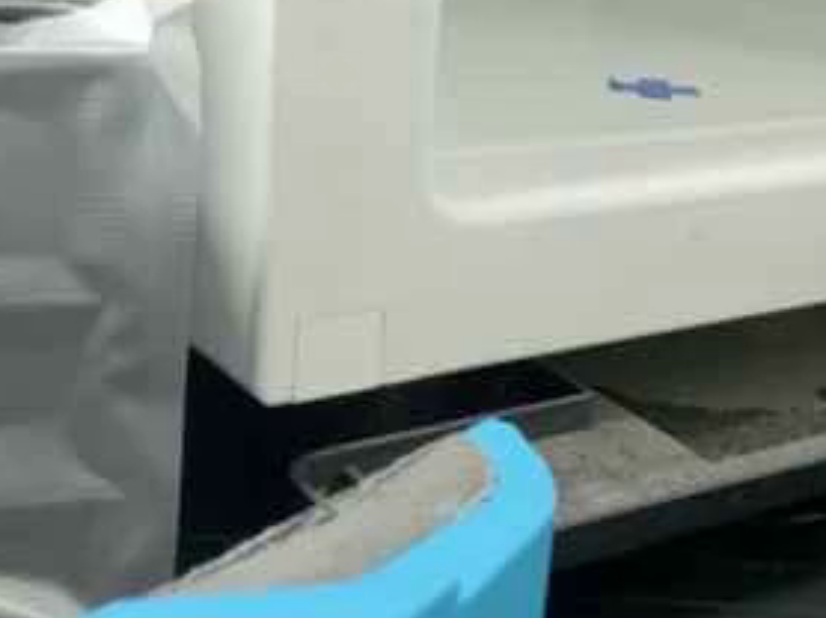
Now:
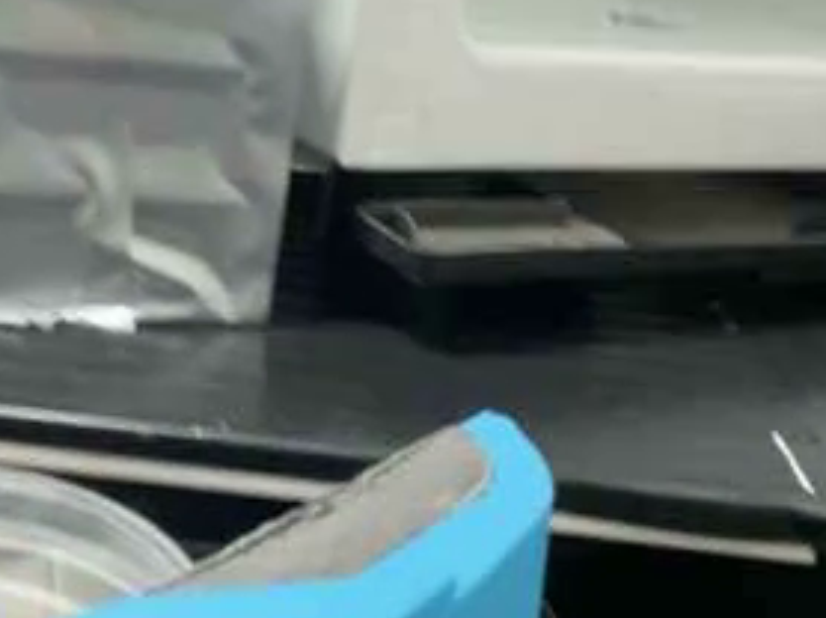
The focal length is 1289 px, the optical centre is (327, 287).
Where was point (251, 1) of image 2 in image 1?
[97, 202]
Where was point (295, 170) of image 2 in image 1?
[199, 391]
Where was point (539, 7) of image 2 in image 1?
[513, 77]
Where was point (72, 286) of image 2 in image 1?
out of view
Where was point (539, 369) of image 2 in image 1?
out of view
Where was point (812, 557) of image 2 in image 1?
out of view
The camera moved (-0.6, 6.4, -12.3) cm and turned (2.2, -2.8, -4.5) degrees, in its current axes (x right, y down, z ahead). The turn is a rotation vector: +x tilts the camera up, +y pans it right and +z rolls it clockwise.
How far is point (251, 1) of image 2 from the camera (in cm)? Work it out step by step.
Same point in image 1: (97, 202)
Lens distortion: small
With the camera's turn undone = (97, 202) rotated by (-2.2, 2.8, 4.5) degrees = (167, 237)
Parallax in y = 237 - 1 = 236 px
Pixels from centre = 237 - 287 = -50 px
Depth = (focal length * move down - pixels from centre * move ahead) / parallax = (1289 * 6.4 - (-50) * (-12.3)) / 236 = (8249.6 - 615) / 236 = 7634.6 / 236 = 32.4 cm
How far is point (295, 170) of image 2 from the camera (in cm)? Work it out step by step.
Same point in image 1: (199, 391)
Lens distortion: small
With the camera's turn undone = (199, 391) rotated by (-2.2, 2.8, 4.5) degrees = (252, 433)
Parallax in y = 433 - 170 = 263 px
Pixels from centre = 433 - 287 = 146 px
Depth = (focal length * move down - pixels from centre * move ahead) / parallax = (1289 * 6.4 - 146 * (-12.3)) / 263 = (8249.6 - (-1795.8)) / 263 = 10045.4 / 263 = 38.2 cm
